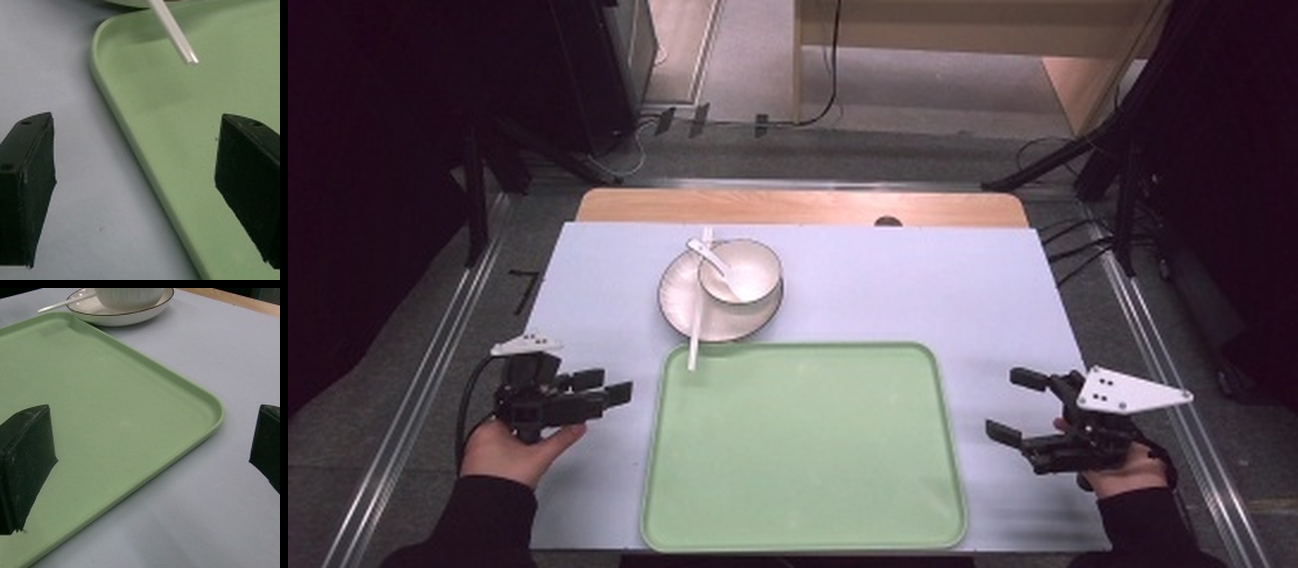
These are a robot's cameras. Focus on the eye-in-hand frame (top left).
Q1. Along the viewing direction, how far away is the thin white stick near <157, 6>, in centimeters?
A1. 19.0 cm

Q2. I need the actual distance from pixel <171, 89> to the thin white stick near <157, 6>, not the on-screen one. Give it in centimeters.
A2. 5.1 cm

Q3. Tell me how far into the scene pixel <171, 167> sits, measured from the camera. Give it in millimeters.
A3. 190 mm

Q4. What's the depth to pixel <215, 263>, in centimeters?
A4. 17.9 cm

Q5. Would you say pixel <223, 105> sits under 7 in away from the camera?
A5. No

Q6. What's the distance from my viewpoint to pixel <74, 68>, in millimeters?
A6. 193 mm

